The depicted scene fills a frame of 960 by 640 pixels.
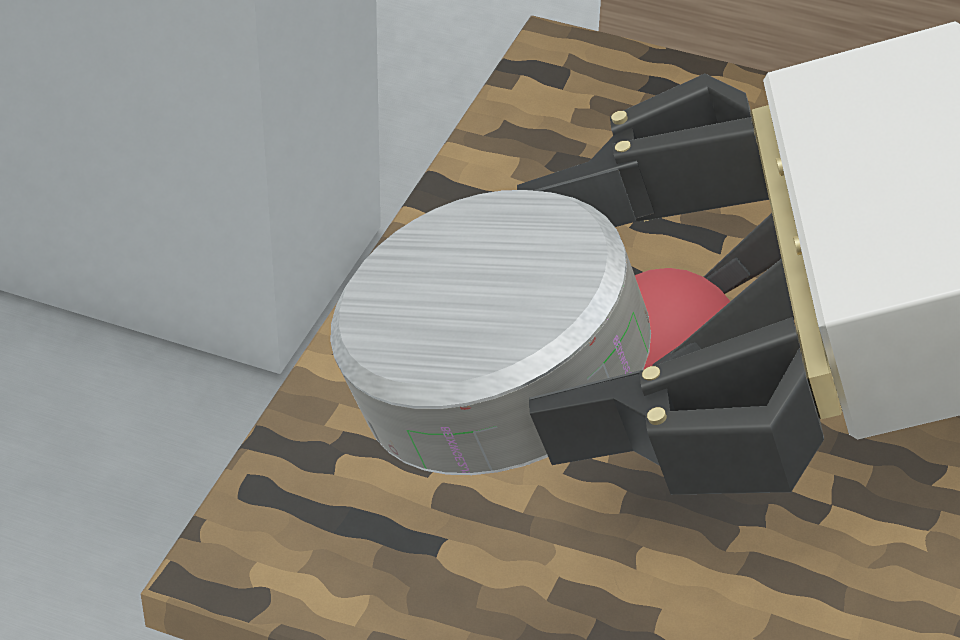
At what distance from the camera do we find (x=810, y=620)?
3.114ft

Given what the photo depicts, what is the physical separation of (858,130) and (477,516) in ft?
1.635

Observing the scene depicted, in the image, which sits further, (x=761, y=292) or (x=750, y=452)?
(x=761, y=292)

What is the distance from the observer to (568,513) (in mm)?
996

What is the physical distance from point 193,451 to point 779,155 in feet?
4.736

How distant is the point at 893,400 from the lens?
497 mm

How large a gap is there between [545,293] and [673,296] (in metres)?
0.329

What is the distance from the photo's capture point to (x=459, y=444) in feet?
1.714

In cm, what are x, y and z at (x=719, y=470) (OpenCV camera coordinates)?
(5.9, 3.7, 48.8)

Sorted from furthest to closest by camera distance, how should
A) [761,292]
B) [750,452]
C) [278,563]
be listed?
[278,563] > [761,292] > [750,452]

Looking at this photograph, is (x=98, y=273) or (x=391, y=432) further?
(x=98, y=273)

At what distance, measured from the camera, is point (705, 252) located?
1146 millimetres

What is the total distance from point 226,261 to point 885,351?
149.4cm

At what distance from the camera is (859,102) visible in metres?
0.538

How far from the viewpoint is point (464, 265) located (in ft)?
1.793

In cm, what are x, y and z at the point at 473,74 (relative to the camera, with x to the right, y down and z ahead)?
(-0.8, -29.9, 240.9)

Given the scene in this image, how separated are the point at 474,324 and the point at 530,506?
0.482 meters

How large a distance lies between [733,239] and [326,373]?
0.258 meters

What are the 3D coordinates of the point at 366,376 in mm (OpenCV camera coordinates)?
(-30, 15, 527)

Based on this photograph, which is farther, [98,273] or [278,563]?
[98,273]

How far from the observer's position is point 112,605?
1.798 meters

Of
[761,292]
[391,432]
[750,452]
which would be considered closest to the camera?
[750,452]

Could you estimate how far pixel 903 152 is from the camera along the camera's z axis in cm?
51.7
